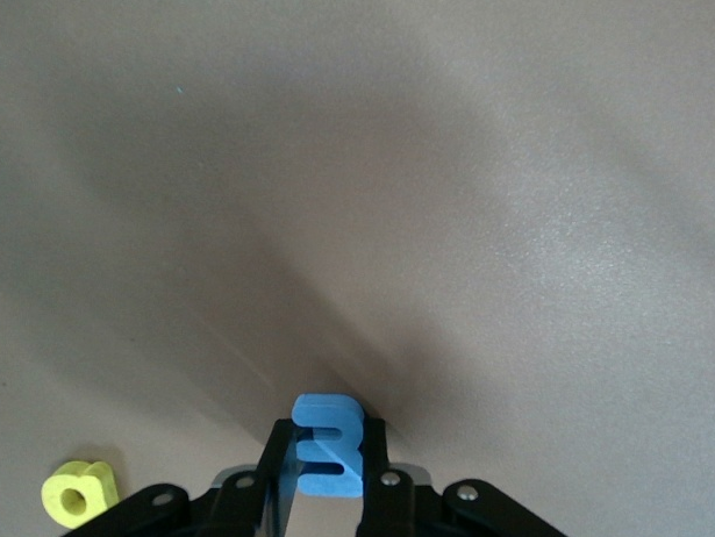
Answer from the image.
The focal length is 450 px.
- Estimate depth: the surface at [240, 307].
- Approx. 15.1 centimeters
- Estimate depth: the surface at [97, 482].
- Approx. 16.6 centimeters
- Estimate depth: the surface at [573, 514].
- Approx. 15.8 centimeters
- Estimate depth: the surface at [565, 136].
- Approx. 12.7 centimeters
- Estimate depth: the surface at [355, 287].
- Approx. 14.5 centimeters
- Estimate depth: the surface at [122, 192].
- Approx. 14.4 centimeters
